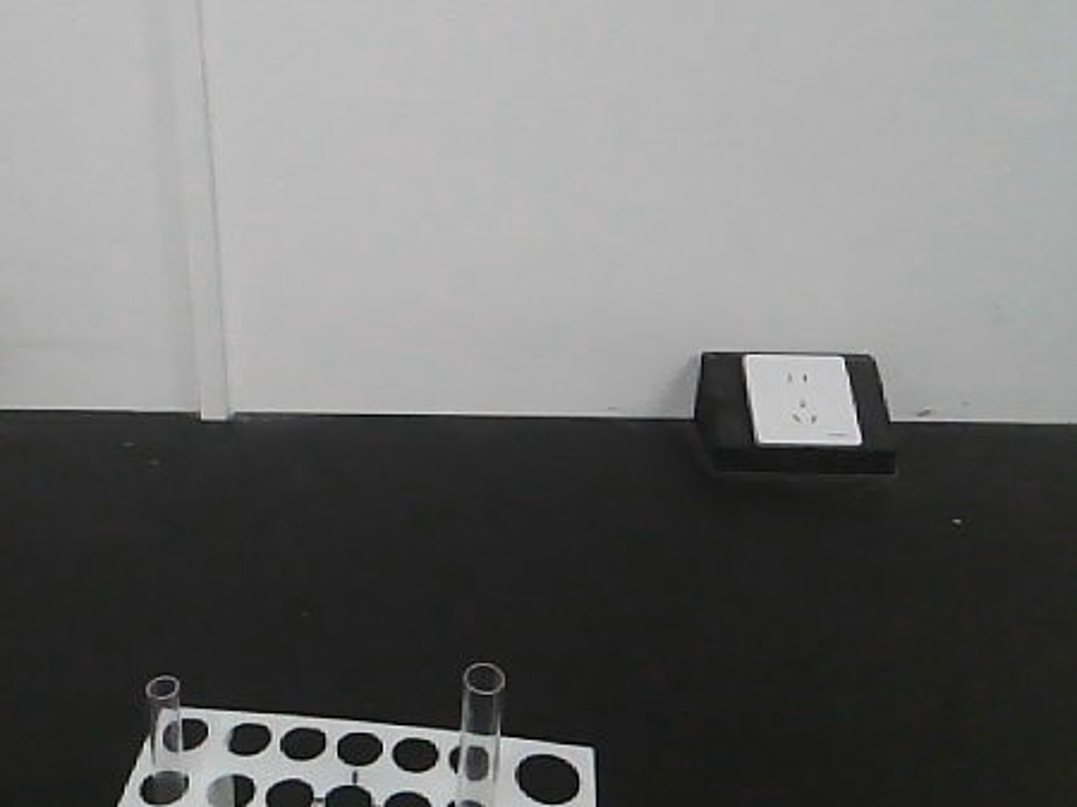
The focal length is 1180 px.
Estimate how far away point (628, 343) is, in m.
1.034
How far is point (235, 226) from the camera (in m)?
1.005
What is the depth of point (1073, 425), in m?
1.047
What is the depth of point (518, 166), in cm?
96.9
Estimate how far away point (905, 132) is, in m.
0.960
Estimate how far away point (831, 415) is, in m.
0.987
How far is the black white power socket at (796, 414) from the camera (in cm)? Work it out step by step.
Endpoints: (796, 353), (796, 475)
True size: about 10.9 cm
Size in the image = 475 - 353 = 122 px
Distance from the camera = focal length * true size / size in the image = 1180 * 10.9 / 122 = 105.4 cm
